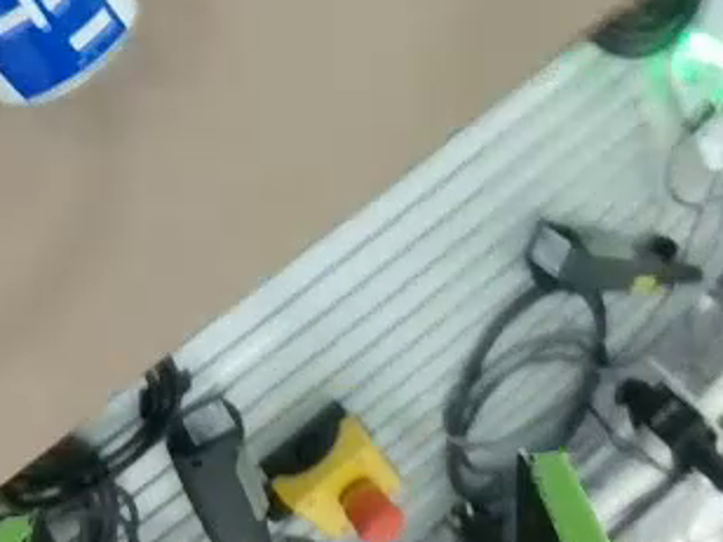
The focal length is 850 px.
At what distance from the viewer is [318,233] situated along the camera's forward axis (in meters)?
0.372

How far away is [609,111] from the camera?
2.152 ft

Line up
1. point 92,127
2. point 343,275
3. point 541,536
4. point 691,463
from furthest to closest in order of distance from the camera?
point 691,463 → point 343,275 → point 92,127 → point 541,536

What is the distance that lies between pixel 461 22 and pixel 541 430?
0.576 m

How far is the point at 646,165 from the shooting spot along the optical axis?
71.3 centimetres

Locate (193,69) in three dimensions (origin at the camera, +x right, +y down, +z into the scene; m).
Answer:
(-0.061, -0.074, 0.302)

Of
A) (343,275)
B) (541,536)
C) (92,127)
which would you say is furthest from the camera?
(343,275)

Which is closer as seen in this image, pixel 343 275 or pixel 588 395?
pixel 343 275

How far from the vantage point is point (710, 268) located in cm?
86.6

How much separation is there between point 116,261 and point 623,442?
683 mm

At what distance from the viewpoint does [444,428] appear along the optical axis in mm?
755

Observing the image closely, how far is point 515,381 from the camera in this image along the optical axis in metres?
0.778

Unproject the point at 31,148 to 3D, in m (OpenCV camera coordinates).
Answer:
(-0.116, -0.043, 0.284)

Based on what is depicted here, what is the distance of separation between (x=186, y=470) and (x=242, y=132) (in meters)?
0.307

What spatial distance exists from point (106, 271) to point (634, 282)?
547 millimetres

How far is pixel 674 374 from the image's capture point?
2.875 feet

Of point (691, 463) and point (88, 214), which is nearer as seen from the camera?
point (88, 214)

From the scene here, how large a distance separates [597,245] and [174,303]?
44.7 cm

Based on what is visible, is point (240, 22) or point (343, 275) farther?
point (343, 275)

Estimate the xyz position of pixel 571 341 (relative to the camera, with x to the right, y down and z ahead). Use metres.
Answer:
(0.199, 0.066, 0.789)

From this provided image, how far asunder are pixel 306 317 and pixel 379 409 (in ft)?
0.443

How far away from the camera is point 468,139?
1.941 ft

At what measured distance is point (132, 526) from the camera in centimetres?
57.0
